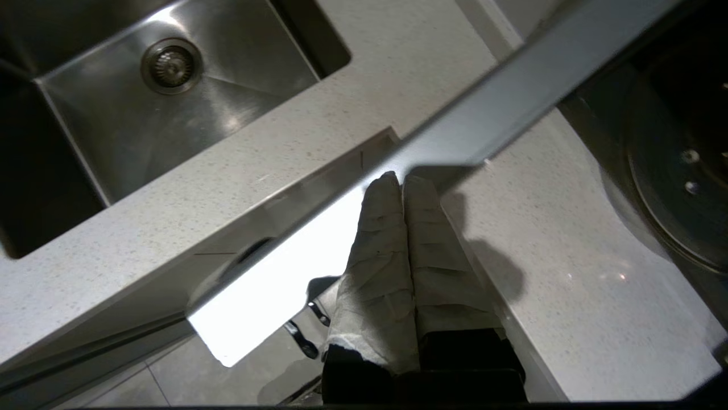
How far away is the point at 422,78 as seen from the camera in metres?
0.47

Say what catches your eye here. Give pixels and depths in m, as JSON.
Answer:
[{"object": "steel sink", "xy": [159, 97], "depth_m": 0.704}]

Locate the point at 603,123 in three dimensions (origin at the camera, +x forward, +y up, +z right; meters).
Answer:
(0.404, 0.091, 0.263)

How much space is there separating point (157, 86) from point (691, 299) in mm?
899

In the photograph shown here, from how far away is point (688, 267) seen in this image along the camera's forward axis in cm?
42.9

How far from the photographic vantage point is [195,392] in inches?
47.21

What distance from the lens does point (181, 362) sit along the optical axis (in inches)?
47.63

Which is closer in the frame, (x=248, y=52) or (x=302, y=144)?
(x=302, y=144)

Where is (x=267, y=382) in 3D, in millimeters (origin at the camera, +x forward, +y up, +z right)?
(1184, -561, -309)

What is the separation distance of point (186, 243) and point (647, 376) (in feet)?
1.89

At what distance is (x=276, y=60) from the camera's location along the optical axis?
0.69 metres

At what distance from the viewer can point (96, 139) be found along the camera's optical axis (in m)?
0.70

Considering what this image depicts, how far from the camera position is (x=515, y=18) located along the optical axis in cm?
43.9

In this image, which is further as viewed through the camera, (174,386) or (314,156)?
(174,386)

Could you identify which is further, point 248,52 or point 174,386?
point 174,386

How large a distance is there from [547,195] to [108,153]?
754 millimetres

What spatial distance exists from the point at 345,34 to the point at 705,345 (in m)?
0.58

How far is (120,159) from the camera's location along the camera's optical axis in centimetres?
69.9
